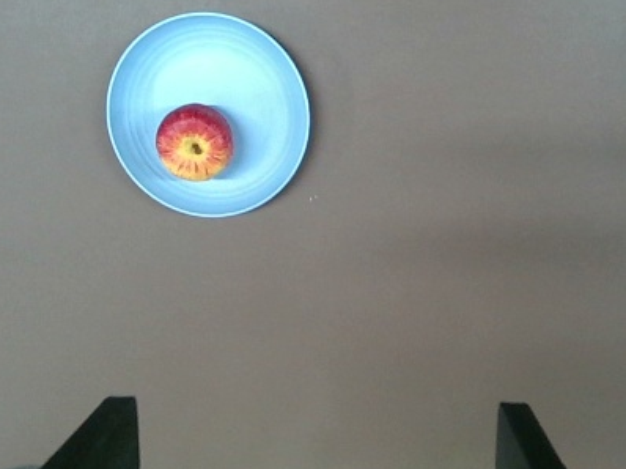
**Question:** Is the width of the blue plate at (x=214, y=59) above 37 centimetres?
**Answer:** no

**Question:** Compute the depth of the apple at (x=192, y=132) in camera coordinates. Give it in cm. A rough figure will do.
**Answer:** 56 centimetres

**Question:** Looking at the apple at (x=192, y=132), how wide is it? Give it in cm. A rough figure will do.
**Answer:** 7 centimetres

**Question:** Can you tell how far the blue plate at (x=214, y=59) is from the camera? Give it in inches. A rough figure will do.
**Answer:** 24 inches

